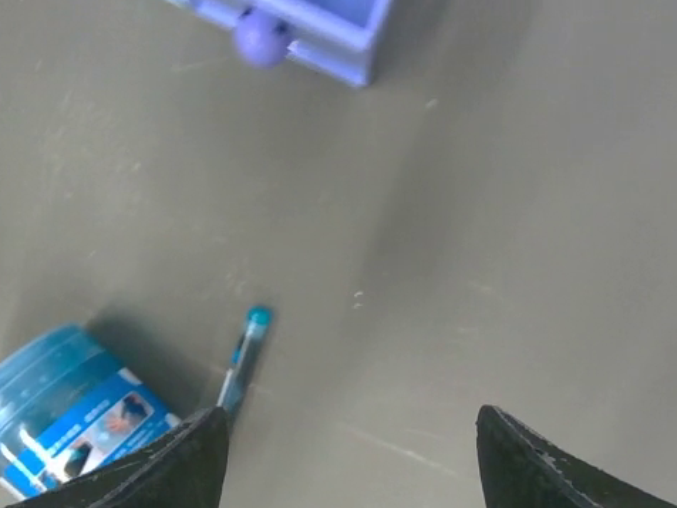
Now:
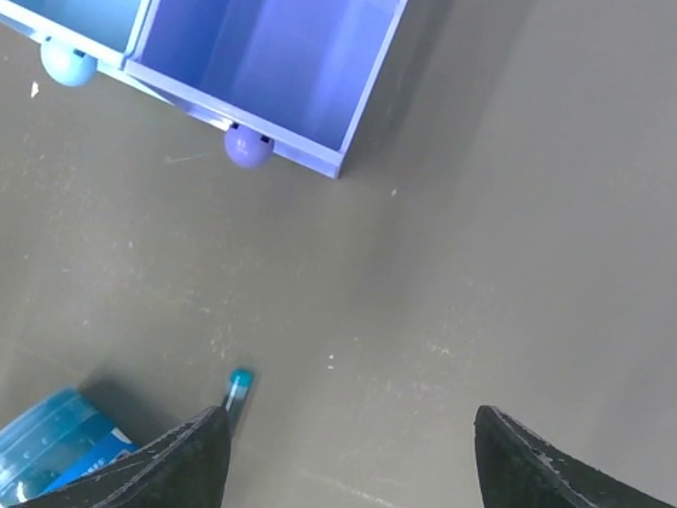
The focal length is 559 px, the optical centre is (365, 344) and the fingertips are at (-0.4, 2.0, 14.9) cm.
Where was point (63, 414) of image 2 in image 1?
[65, 351]
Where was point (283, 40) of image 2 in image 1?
out of view
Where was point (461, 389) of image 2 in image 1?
[500, 333]
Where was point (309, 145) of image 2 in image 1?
[333, 24]
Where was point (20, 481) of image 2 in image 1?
[19, 421]
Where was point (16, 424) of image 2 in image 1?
[13, 360]
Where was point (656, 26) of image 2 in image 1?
out of view
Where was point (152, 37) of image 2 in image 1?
out of view
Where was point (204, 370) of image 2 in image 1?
[219, 306]
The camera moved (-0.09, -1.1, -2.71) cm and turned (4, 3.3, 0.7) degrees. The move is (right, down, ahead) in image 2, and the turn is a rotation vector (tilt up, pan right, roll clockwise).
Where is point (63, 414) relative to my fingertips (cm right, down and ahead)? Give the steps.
In image 1: (65, 351)
Lens distortion: small
With the camera's turn undone = (65, 351) rotated by (-4, -3.3, -0.7) degrees = (21, 395)
Disparity in x = 21 - 63 = -42 px
Pixels from centre = 21 - 365 = -344 px
Depth = (focal length · move right - pixels from centre · move ahead) / disparity = (559 · (-0.09) - (-344) · (-2.71)) / (-42) = (-50.31 - 932.24) / (-42) = -982.55 / (-42) = 23.4 cm
Right of the camera ≈ -12.8 cm
Down from the camera ≈ 3.0 cm
Offset = (right, down, depth) - fingertips = (-12.8, 3.0, 23.4) - (-0.4, 2.0, 14.9) = (-12.4, 1.0, 8.5) cm
If I closed now, would that point be between the fingertips? no
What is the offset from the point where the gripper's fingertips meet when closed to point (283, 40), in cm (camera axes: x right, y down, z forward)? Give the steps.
In image 1: out of view, so can't triangulate
Depth ≈ 24.2 cm
Right of the camera = (x - centre x) · depth / focal length = (283 - 365) · 24.2 / 559 = -3.5 cm
Down from the camera = (y - centre y) · depth / focal length = (40 - 344) · 24.2 / 559 = -13.2 cm
Offset = (right, down, depth) - fingertips = (-3.5, -13.2, 24.2) - (-0.4, 2.0, 14.9) = (-3.1, -15.2, 9.3) cm
If I closed now, would that point be between the fingertips? no
